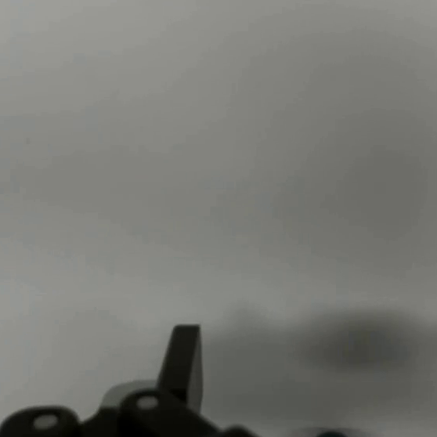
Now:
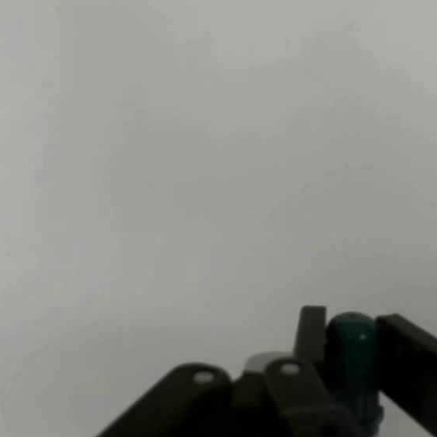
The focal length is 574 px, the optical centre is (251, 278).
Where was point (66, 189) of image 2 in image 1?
out of view
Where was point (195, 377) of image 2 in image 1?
on the gripper
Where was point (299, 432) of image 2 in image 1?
on the gripper
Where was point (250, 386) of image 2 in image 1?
on the gripper
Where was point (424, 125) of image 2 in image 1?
[215, 259]
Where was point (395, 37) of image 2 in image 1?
[170, 143]
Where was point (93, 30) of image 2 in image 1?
out of view
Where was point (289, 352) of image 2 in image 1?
on the gripper
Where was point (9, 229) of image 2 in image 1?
out of view
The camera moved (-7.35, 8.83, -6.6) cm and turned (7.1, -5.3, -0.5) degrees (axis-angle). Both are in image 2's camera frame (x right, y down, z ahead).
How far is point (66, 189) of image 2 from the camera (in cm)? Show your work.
Match in image 1: out of view, so can't triangulate
Depth: about 29.6 cm
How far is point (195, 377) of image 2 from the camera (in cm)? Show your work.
Match in image 1: it moves with the camera, so can't triangulate
Depth: about 12.0 cm
